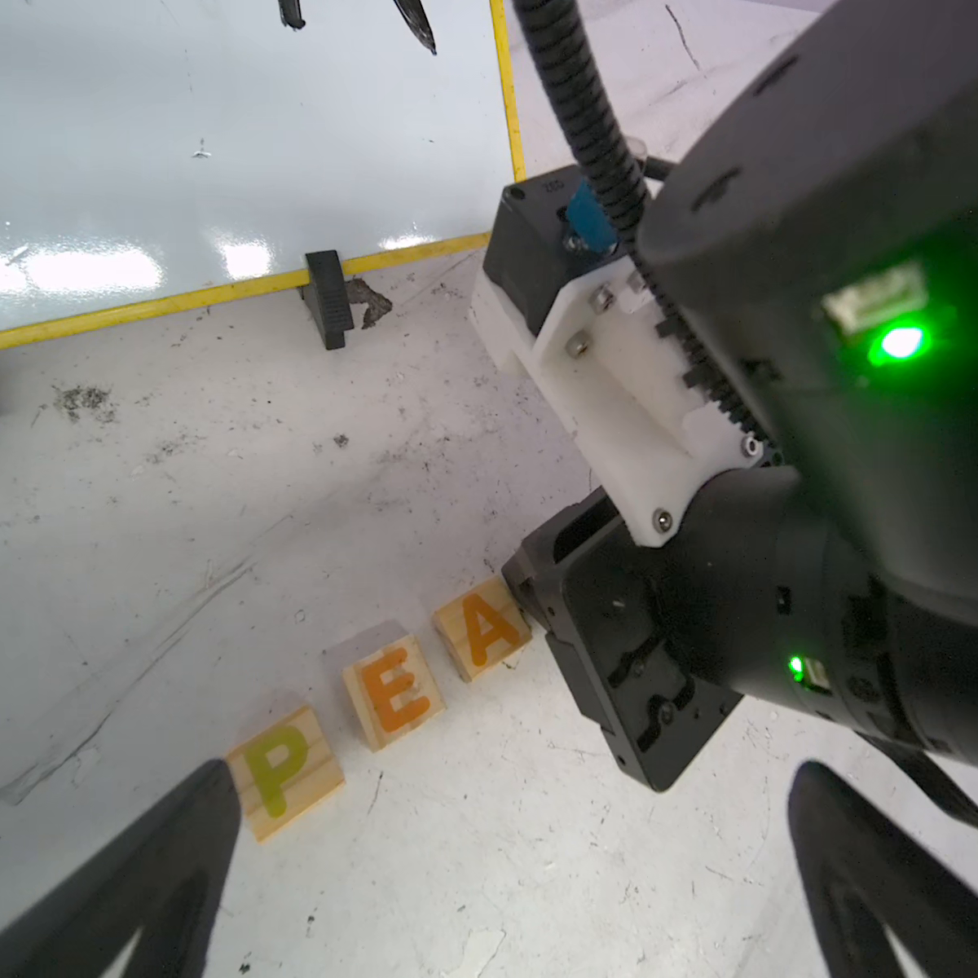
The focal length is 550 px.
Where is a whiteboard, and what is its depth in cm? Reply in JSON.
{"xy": [15, 160], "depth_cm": 18.6}
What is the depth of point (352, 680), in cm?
20.0
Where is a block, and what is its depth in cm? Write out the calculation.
Location: (286, 772)
Opposite edges: (259, 734), (307, 810)
Size in pixels = sqrt((307 - 259)**2 + (810 - 734)**2) = 90 px
Physical size ~ 2.8 cm
Distance = focal length * physical size / size in pixels = 550 * 2.8 / 90 = 17.1 cm
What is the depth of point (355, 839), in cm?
19.6
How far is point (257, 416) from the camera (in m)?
0.239
